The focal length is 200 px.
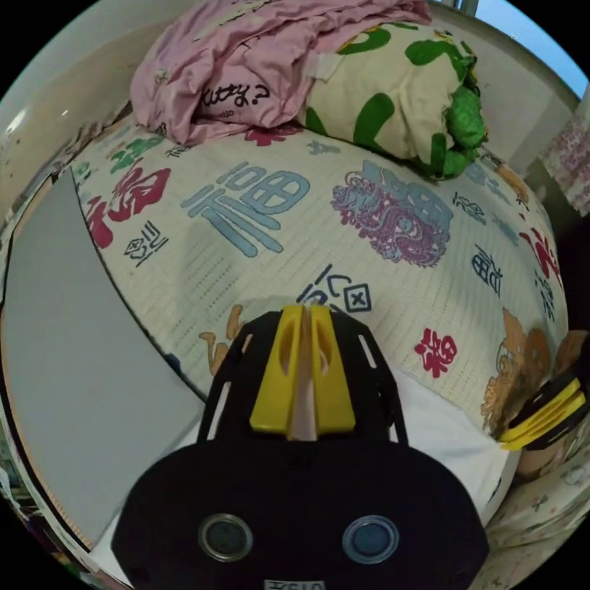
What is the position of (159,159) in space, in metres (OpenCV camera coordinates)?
(-0.322, -0.320, 0.356)

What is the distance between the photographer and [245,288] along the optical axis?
226 mm

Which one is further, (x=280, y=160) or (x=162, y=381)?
(x=280, y=160)

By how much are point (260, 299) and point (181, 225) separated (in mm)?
176

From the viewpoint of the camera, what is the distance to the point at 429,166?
309mm

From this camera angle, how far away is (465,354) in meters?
0.194

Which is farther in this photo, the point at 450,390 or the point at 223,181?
the point at 223,181

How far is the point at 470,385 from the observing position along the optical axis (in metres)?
0.179

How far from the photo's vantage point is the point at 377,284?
231mm

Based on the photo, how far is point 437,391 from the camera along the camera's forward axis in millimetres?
178

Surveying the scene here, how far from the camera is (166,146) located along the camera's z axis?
1.268 feet

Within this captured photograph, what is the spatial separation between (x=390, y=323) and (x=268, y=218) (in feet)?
0.673

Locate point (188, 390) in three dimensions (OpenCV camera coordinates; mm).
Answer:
(-106, 93, 172)

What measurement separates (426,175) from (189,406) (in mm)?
570

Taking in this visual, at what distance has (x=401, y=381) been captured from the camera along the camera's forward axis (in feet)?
0.594

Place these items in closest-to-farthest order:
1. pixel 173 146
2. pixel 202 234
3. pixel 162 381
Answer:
1. pixel 162 381
2. pixel 202 234
3. pixel 173 146

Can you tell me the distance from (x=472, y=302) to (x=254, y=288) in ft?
0.972

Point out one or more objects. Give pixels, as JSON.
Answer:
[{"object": "green-and-cream pillow", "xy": [403, 91]}]
